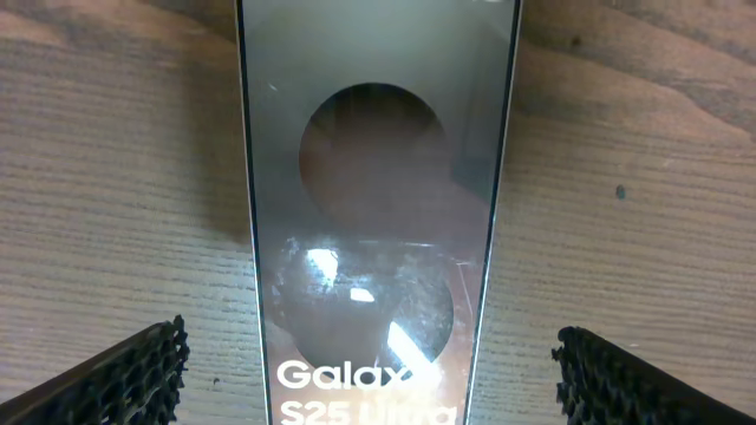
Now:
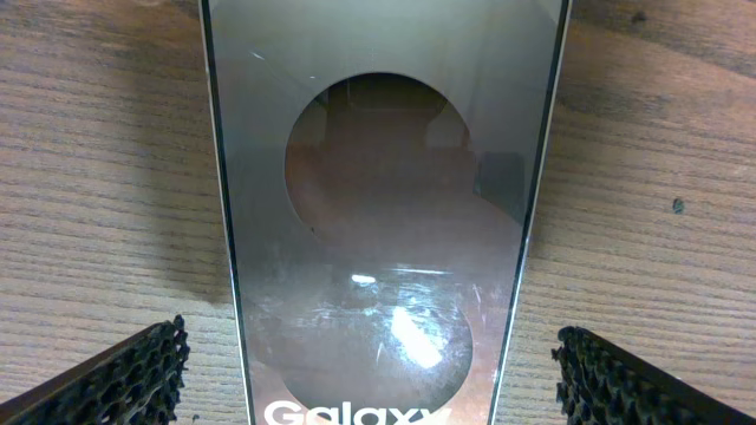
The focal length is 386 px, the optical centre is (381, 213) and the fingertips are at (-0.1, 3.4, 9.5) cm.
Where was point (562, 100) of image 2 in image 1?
[520, 106]
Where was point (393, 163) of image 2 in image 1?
[386, 155]
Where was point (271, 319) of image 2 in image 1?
[285, 286]
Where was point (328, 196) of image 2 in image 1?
[334, 182]
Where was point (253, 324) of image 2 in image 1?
[270, 290]
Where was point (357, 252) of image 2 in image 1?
[356, 228]
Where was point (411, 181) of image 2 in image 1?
[400, 170]
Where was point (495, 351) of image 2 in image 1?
[472, 314]
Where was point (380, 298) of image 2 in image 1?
[375, 267]
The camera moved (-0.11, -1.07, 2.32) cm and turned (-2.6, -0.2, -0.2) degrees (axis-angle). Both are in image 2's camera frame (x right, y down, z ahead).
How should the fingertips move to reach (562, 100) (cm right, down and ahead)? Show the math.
In image 1: (520, 106)
Lens distortion: small
With the camera's turn undone = (520, 106) rotated by (2.6, 0.2, 0.2) degrees = (524, 87)
Disparity in x = 524 − 562 = -38 px
Pixels from centre = 524 − 381 = 143 px
Depth = (focal length × move right − pixels from centre × move ahead) ÷ disparity = (386 × (-0.11) − 143 × 2.32) ÷ (-38) = (-42.46 − 331.76) ÷ (-38) = -374.22 ÷ (-38) = 9.8 cm
Right of the camera = (x − centre x) × depth ÷ focal length = (562 − 381) × 9.8 ÷ 386 = 4.6 cm
Down from the camera = (y − centre y) × depth ÷ focal length = (100 − 213) × 9.8 ÷ 386 = -2.9 cm
From the fingertips = (right, down, depth) − fingertips = (4.6, -2.9, 9.8) − (-0.1, 3.4, 9.5) = (4.7, -6.3, 0.3) cm
Would closing now pinch that exact spot? no
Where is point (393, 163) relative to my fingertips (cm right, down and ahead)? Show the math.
In image 1: (386, 155)
Lens distortion: small
With the camera's turn undone = (386, 155) rotated by (2.6, 0.2, 0.2) degrees = (388, 137)
Disparity in y = 137 − 163 = -26 px
Pixels from centre = 137 − 213 = -76 px
Depth = (focal length × move down − pixels from centre × move ahead) ÷ disparity = (386 × (-1.07) − (-76) × 2.32) ÷ (-26) = (-413.02 − (-176.32)) ÷ (-26) = -236.7 ÷ (-26) = 9.1 cm
Right of the camera = (x − centre x) × depth ÷ focal length = (393 − 381) × 9.1 ÷ 386 = 0.3 cm
Down from the camera = (y − centre y) × depth ÷ focal length = (163 − 213) × 9.1 ÷ 386 = -1.2 cm
From the fingertips = (right, down, depth) − fingertips = (0.3, -1.2, 9.1) − (-0.1, 3.4, 9.5) = (0.4, -4.6, -0.4) cm
Would closing now pinch that exact spot? no
